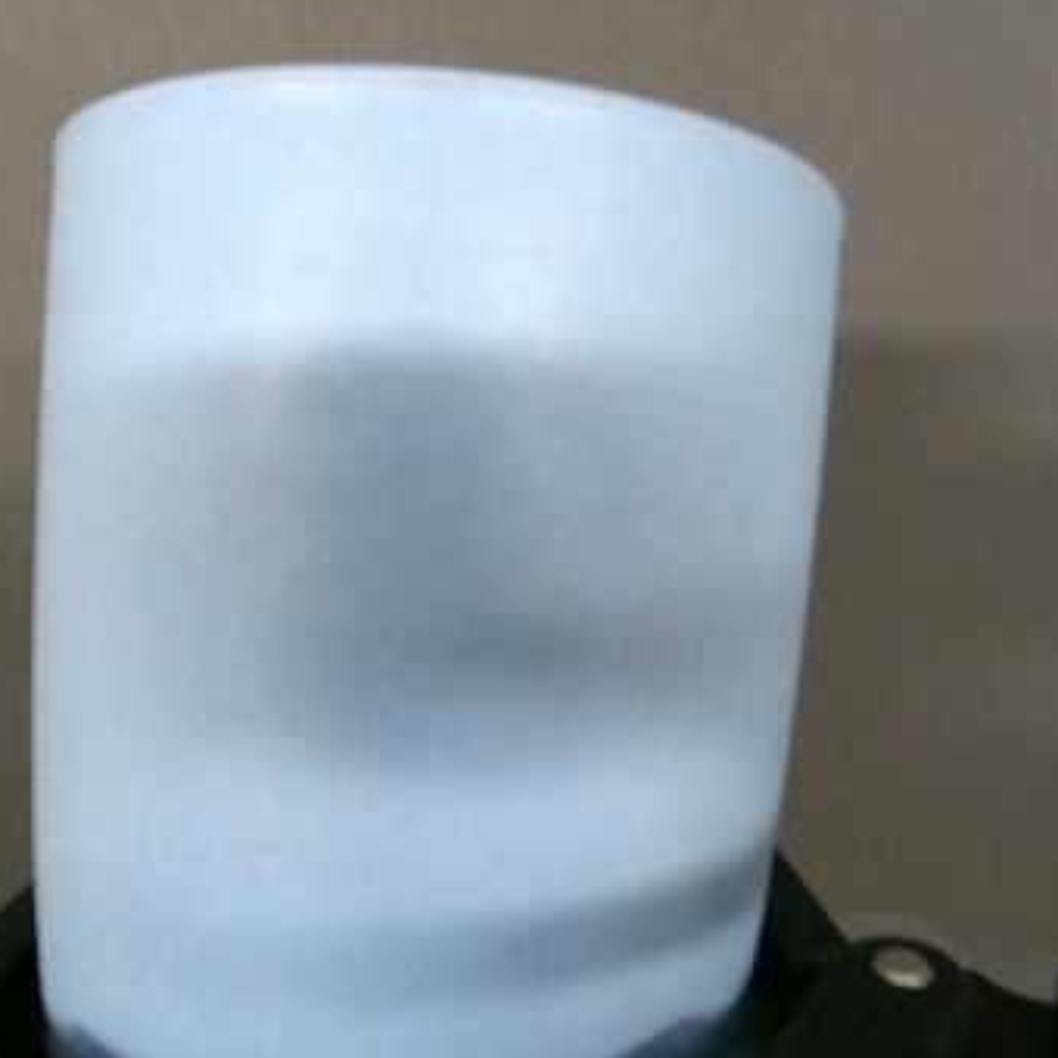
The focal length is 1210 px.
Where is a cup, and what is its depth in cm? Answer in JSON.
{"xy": [440, 365], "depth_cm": 8.0}
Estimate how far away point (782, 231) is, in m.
0.093
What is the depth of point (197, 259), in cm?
8.4
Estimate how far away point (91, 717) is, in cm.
9.1
